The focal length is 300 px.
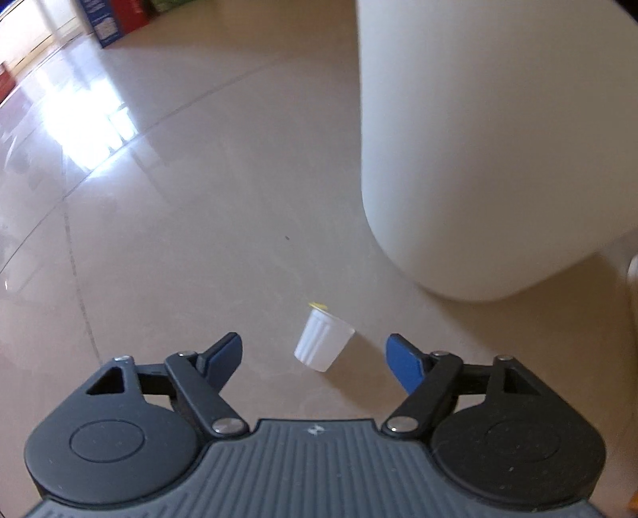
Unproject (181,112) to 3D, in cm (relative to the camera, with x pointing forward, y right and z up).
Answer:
(37.4, -21.3, 24.1)

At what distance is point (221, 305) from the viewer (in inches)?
10.33

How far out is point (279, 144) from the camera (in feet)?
1.07

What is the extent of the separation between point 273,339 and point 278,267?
0.07 m

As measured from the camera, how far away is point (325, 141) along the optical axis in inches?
12.70

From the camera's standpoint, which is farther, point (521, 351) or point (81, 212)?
point (81, 212)

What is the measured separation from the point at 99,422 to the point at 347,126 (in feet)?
1.18

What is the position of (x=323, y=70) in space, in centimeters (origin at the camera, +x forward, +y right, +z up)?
(38.4, 0.8, 30.8)

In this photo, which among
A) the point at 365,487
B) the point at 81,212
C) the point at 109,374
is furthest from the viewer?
the point at 81,212

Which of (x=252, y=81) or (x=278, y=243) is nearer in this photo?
(x=278, y=243)

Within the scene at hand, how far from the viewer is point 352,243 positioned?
273 mm

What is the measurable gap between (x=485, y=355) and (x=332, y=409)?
0.14 meters

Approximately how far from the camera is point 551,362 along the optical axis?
0.22 m

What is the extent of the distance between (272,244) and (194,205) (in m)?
0.11

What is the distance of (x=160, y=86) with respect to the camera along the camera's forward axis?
16.40 inches

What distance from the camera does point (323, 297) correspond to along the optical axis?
0.26m

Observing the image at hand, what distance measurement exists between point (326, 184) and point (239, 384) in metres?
0.21

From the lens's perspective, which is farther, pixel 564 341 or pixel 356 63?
pixel 356 63

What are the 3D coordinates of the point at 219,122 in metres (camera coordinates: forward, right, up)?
(0.354, -0.137, 0.201)

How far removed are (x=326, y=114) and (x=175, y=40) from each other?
54.9 cm

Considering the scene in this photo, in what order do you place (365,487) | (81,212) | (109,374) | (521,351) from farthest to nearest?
(81,212) > (521,351) > (109,374) > (365,487)

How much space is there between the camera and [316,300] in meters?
0.26

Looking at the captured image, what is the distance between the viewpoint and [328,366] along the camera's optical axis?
0.23 m
